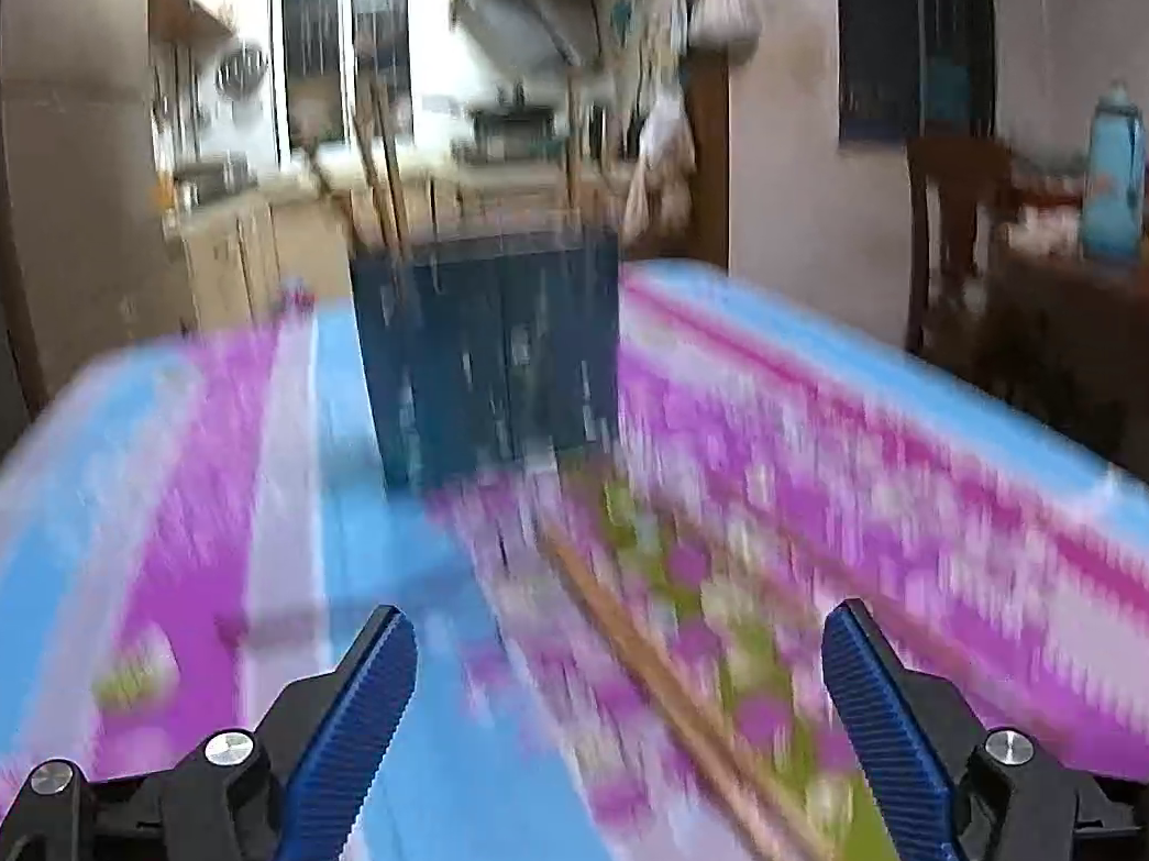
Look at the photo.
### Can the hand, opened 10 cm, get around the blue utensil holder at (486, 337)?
No.

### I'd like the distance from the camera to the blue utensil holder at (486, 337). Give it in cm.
Roughly 34.1 cm.

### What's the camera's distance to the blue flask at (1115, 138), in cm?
Roughly 93.8 cm.

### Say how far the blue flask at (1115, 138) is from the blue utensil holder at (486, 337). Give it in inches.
Roughly 50.4 in.

